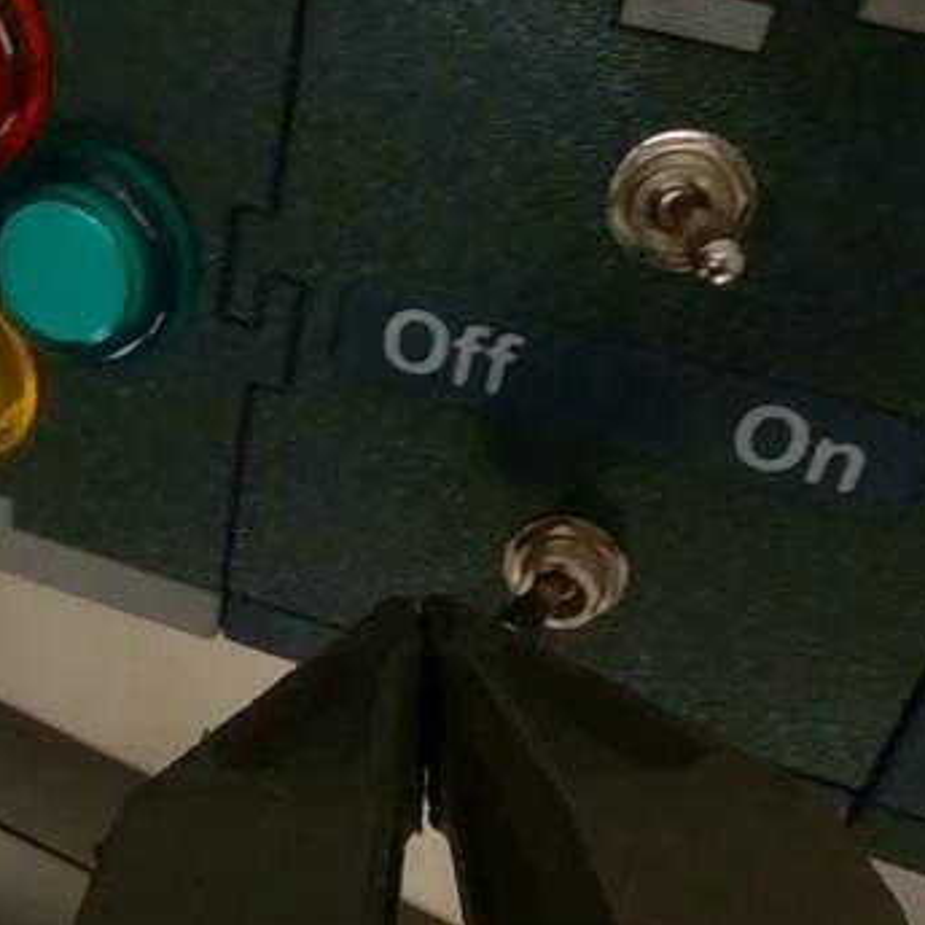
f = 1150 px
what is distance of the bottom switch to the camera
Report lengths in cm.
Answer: about 15.7cm
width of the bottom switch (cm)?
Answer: about 1.8cm
